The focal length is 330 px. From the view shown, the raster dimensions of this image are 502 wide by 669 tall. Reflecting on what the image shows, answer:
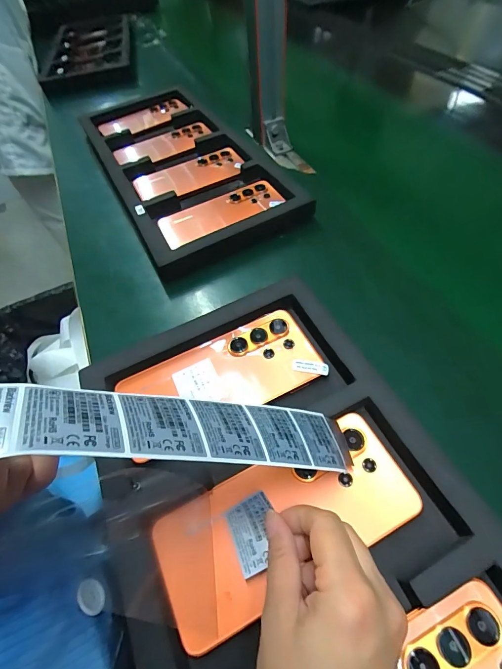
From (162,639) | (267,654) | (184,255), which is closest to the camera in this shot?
(267,654)

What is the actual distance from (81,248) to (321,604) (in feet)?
1.605

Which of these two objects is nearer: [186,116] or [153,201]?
[153,201]

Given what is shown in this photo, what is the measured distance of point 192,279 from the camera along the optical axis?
0.425 metres

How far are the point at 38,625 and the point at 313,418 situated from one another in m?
0.193

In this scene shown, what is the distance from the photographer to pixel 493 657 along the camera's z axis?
0.177 m

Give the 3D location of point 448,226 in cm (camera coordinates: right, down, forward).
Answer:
(81.4, -44.7, 137.5)

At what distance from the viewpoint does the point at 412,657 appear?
0.590 feet

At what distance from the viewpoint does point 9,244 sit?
1790 millimetres

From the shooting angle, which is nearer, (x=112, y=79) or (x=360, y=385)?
(x=360, y=385)

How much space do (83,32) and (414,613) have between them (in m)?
1.407

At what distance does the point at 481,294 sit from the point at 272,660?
1.363m

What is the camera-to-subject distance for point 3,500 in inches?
6.13

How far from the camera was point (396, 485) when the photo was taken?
22.8 centimetres

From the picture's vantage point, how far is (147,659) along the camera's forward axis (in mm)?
186

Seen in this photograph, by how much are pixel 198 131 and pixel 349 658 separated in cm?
66.9

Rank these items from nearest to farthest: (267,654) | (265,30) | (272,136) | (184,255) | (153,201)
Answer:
(267,654) < (184,255) < (153,201) < (272,136) < (265,30)

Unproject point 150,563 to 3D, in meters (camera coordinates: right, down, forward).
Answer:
(-0.067, 0.154, 0.224)

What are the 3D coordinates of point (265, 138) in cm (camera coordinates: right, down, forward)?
(2.6, -34.5, 58.6)

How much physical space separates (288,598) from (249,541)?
0.161ft

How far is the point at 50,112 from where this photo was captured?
85.3 centimetres

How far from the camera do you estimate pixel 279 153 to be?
1.864 feet

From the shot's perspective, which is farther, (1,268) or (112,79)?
(1,268)
